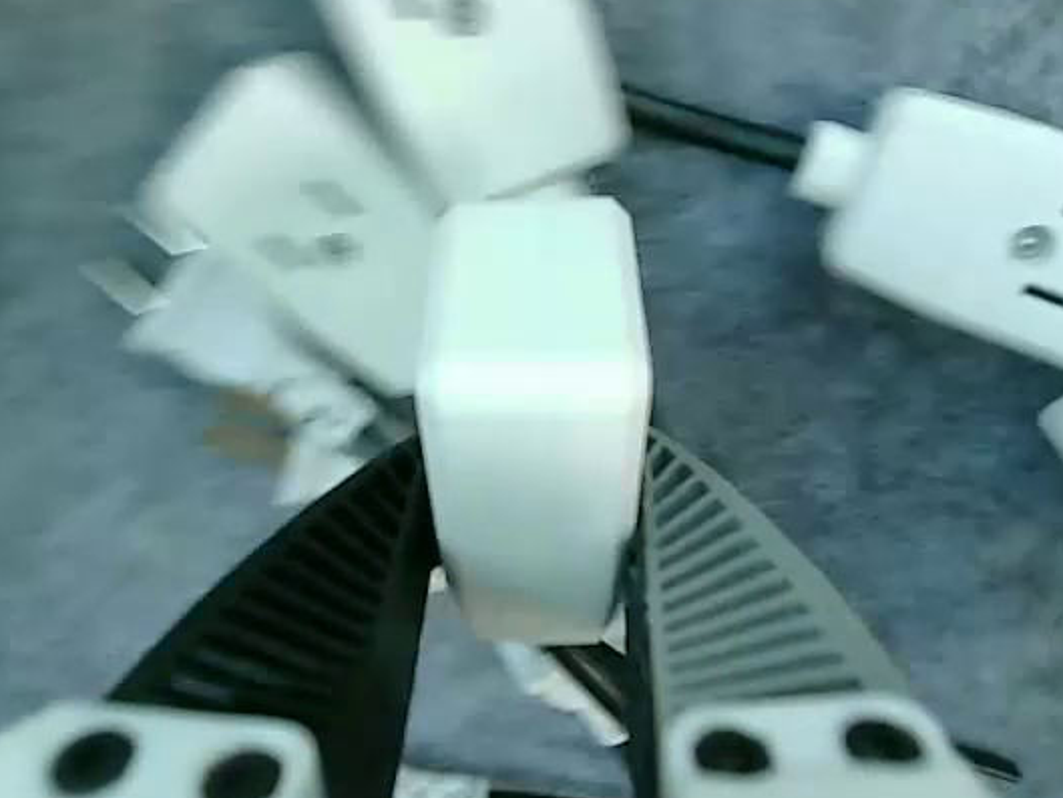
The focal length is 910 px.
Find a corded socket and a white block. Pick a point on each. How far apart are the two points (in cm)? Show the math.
Corded socket: at (1007, 230), depth ≈ 13.0 cm
White block: at (531, 352), depth ≈ 9.6 cm
Gap in the image plane ≈ 7.0 cm
Depth gap = 13.0 − 9.6 = 3.4 cm
Distance = √(gap in the image plane² + depth gap²) = √(7.0² + 3.4²) = 7.8 cm
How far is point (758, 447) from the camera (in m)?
0.171
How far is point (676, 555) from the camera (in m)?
0.103
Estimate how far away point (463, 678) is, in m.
0.196
